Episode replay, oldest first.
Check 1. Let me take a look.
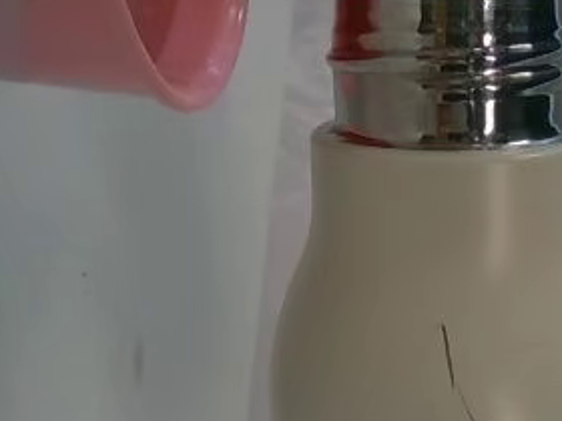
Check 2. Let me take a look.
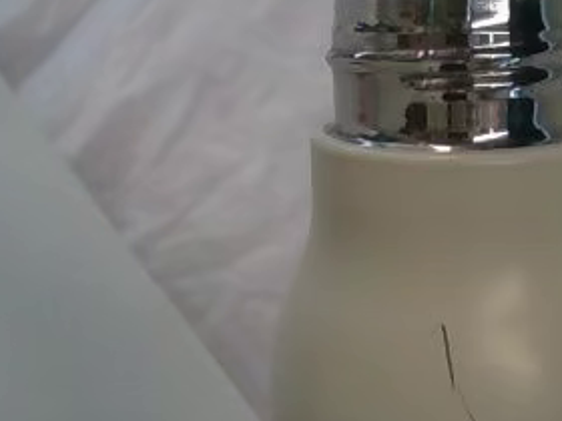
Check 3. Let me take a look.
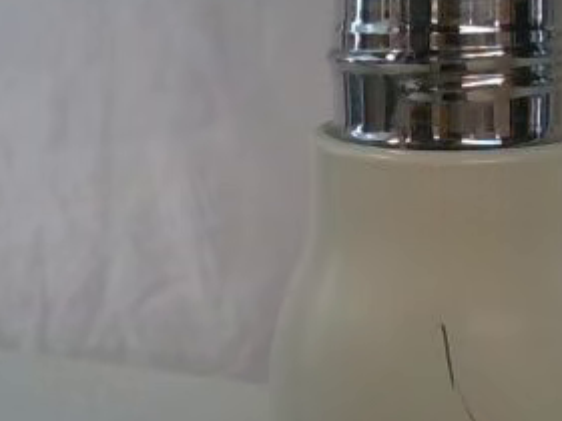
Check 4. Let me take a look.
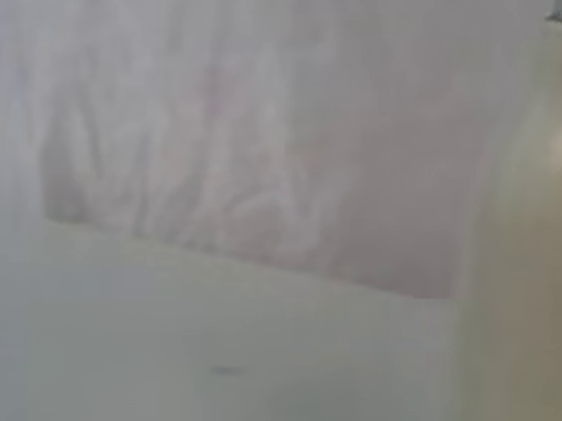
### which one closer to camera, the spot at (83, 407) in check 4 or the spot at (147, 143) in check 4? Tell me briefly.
the spot at (83, 407) in check 4

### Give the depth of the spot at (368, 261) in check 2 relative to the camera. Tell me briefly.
122 millimetres, roughly.

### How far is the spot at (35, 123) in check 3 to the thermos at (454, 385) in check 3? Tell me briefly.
Somewhere around 570 millimetres.

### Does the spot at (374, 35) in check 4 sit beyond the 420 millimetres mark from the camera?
yes

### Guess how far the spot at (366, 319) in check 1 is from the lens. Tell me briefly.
Looks like 123 millimetres.

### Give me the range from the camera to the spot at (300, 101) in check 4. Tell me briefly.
Maybe 637 millimetres.

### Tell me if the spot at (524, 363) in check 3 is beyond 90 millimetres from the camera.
yes

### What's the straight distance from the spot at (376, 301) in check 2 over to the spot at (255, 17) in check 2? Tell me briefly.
About 526 millimetres, straight-line.

